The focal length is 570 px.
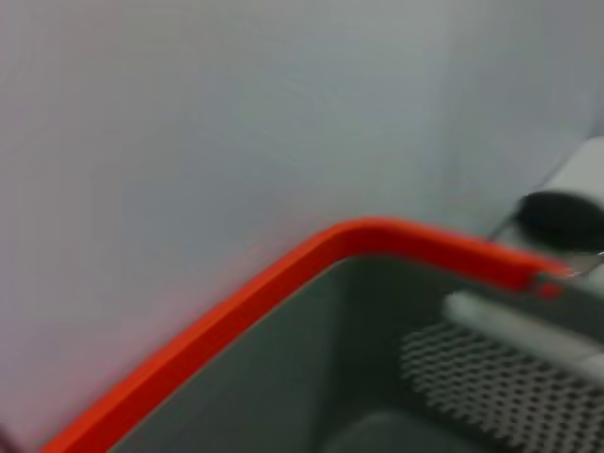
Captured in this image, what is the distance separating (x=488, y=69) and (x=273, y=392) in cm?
32.5

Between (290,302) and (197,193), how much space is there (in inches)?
3.85

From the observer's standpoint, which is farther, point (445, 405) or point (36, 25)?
point (445, 405)

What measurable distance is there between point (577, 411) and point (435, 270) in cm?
11.7

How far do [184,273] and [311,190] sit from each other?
4.00 inches

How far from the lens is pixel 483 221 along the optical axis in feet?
1.966

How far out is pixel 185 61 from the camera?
0.258 m

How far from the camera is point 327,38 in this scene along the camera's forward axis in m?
0.324

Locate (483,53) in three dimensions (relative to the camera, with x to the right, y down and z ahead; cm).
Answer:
(15.5, -14.6, 47.7)

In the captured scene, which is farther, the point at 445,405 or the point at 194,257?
the point at 445,405

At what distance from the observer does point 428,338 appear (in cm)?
39.1

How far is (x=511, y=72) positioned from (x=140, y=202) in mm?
400

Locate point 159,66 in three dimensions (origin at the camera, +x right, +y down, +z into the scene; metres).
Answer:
(-0.059, -0.071, 0.249)

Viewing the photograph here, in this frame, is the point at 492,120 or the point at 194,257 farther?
the point at 492,120

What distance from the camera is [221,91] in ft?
0.914

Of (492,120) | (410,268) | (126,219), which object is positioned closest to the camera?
(126,219)

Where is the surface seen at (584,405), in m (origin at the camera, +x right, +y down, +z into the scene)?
(0.169, 0.103, 0.340)

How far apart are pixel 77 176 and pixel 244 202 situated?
0.328 feet

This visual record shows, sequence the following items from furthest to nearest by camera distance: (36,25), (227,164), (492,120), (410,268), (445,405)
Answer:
(492,120) > (445,405) > (410,268) > (227,164) > (36,25)

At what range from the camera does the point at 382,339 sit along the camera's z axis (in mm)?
408

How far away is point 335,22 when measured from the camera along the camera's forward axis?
324 millimetres

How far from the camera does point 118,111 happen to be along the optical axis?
24.2 centimetres

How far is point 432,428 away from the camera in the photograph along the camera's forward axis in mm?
442
